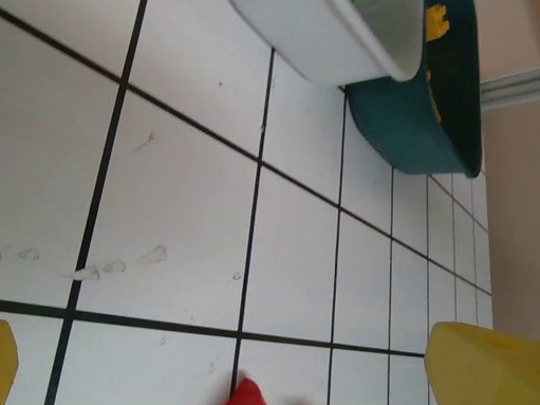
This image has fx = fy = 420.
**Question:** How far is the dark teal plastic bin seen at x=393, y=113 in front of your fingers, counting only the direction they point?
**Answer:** 9.7 in

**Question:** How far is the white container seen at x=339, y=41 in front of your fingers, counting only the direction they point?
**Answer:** 7.3 in

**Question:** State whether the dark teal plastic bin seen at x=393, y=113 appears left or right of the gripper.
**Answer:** Right

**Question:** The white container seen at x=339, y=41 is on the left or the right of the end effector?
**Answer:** Right

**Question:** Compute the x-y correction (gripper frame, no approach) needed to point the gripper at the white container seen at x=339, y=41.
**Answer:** Right by 2.7 in, then up by 1.6 in

